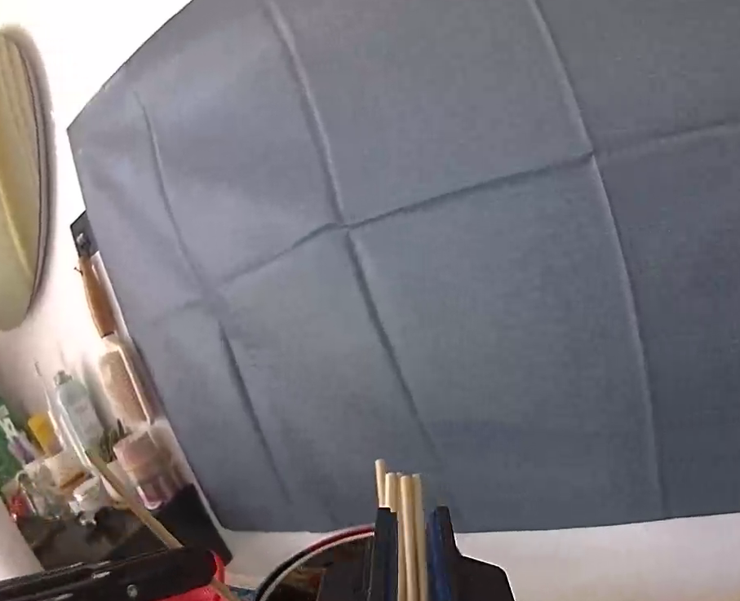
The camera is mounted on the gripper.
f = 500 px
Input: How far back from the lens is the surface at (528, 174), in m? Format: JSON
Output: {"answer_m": 0.343}
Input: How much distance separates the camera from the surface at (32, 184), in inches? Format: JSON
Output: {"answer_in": 25.4}
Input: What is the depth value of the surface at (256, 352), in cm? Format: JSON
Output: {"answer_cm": 51.8}
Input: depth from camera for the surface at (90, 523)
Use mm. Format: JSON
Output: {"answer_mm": 621}
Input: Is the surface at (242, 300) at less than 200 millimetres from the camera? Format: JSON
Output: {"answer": false}
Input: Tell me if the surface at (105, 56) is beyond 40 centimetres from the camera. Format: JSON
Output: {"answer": true}
